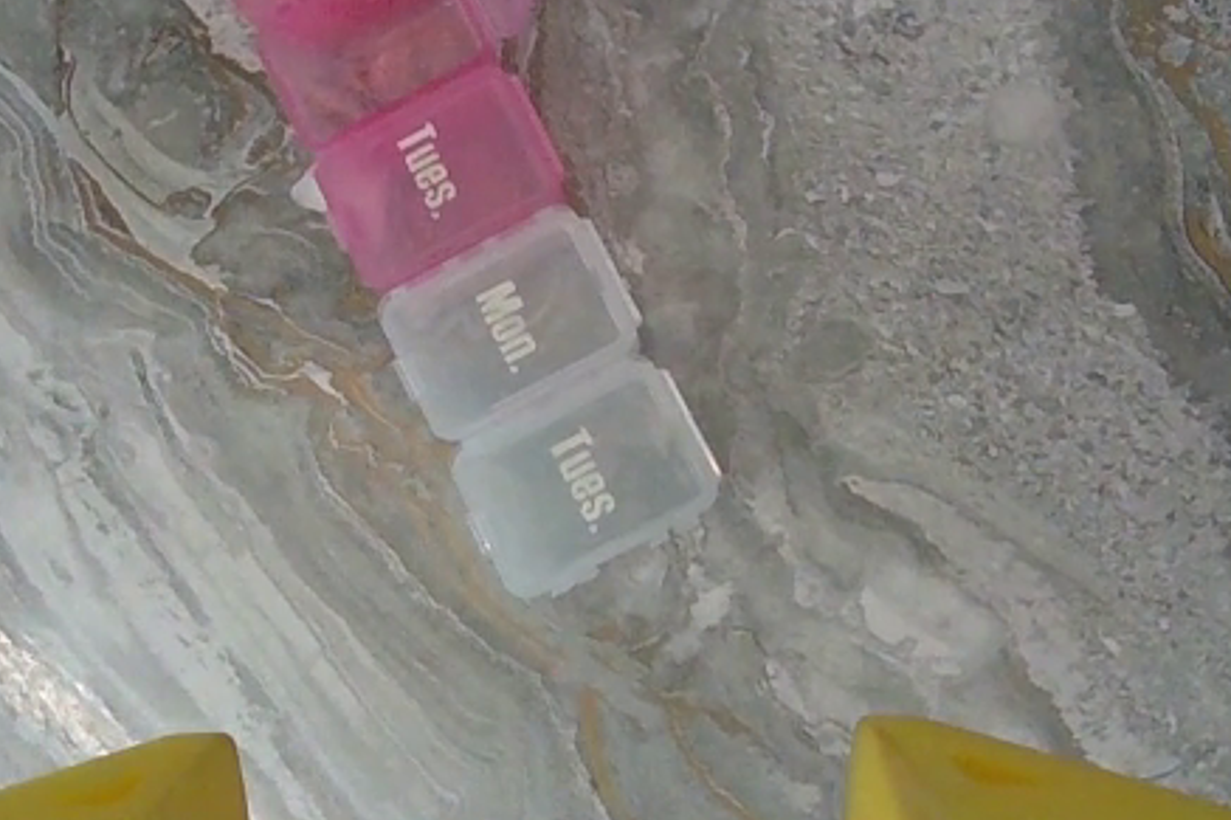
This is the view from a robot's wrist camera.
What does the pill box at column 570, row 486 measure lengthwise? Somewhere around 0.040 m.
In this picture, how far from the camera is the pill box at column 570, row 486? It's 0.182 m away.
What's the minimum gripper opening that fits around the pill box at column 570, row 486? About 0.026 m across.
